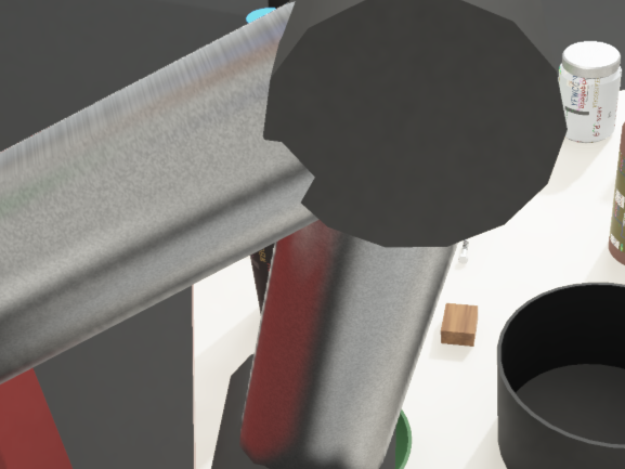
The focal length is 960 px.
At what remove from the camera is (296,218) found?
1.206 ft

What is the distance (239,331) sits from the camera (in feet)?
2.995

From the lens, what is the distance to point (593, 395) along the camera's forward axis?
2.636ft

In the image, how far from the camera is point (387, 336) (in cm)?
43.1

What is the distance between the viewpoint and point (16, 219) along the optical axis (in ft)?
1.144

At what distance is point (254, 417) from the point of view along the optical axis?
1.640 ft

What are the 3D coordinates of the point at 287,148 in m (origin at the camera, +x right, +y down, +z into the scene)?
(-0.009, -0.031, 0.346)

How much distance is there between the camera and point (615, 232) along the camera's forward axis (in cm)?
92.3

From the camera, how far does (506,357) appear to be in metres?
0.767

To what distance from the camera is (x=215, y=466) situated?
0.540 metres
